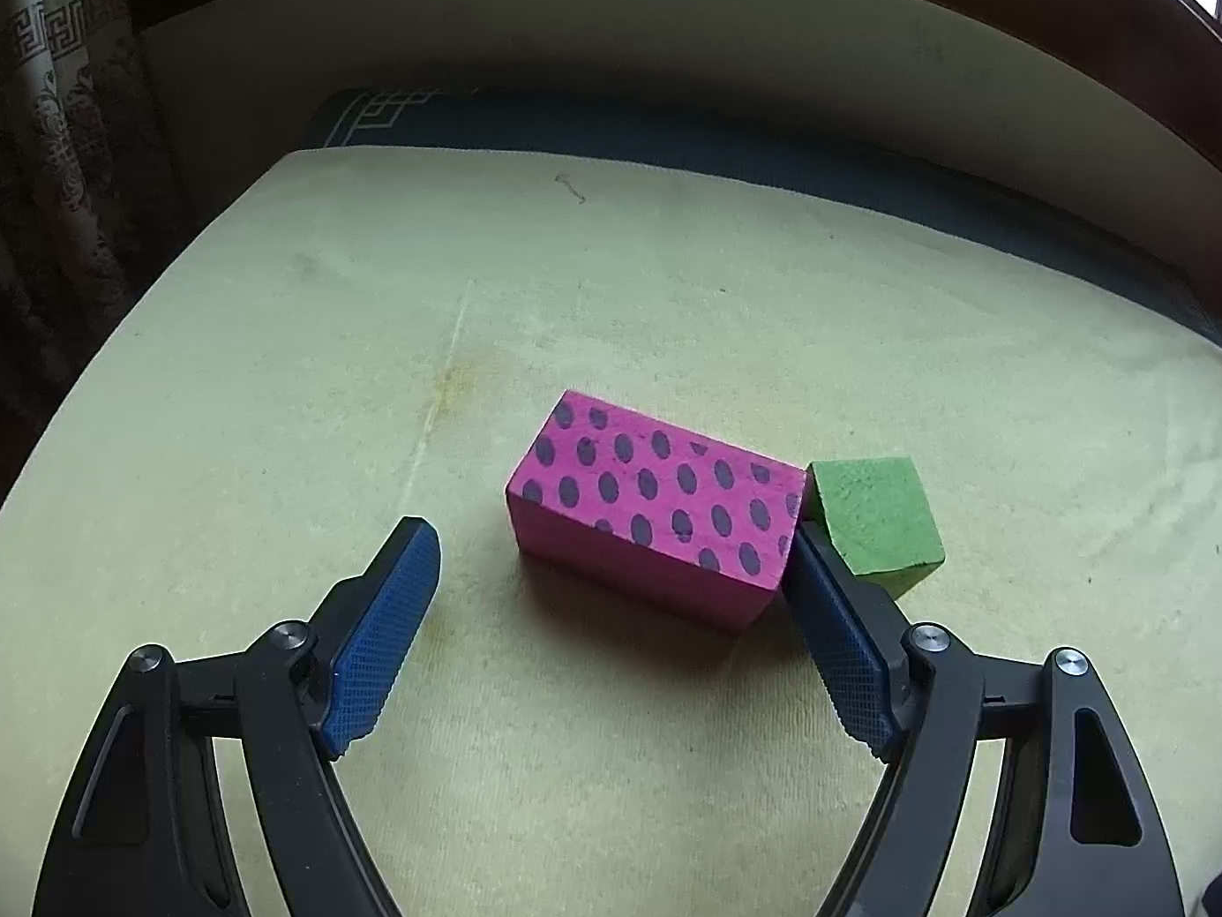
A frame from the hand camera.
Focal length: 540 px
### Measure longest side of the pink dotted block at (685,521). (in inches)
Roughly 2.2 in.

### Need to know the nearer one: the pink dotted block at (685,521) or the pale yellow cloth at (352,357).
The pink dotted block.

